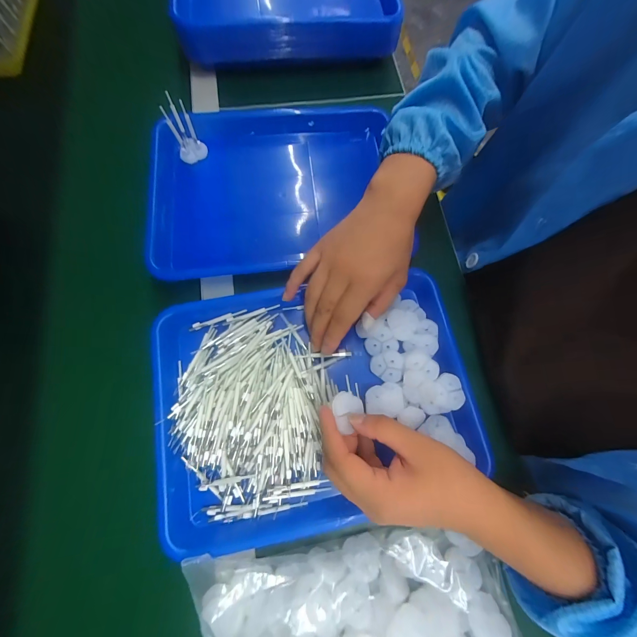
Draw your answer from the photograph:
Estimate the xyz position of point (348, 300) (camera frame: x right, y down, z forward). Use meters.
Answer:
(0.029, -0.018, 0.285)

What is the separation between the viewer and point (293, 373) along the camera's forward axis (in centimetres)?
31.5

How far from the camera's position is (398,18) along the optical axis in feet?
1.367

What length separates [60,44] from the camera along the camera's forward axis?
50.8 centimetres

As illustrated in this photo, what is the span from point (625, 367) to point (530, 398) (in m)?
0.088

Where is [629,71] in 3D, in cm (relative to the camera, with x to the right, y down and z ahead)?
(20.6, -16.3, 19.2)

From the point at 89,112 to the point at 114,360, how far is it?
20.87 inches

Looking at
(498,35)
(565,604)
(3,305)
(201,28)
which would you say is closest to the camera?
(565,604)

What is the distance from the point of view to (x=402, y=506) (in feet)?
0.717

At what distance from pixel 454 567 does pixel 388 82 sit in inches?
26.70

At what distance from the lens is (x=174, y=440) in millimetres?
289

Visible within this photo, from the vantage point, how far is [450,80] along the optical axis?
27.1 cm

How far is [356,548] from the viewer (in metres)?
0.279

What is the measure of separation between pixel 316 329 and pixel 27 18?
2.294 feet

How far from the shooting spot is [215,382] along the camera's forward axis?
0.991 feet

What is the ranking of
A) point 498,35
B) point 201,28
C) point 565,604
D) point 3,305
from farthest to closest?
point 3,305 → point 201,28 → point 498,35 → point 565,604

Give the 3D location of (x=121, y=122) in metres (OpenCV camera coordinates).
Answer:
(-0.376, -0.375, 0.554)

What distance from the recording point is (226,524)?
288 mm

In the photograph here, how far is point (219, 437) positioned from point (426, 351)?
0.241m

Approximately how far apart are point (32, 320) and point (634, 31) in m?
0.959

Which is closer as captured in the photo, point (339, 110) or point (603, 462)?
point (603, 462)

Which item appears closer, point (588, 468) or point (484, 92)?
point (588, 468)
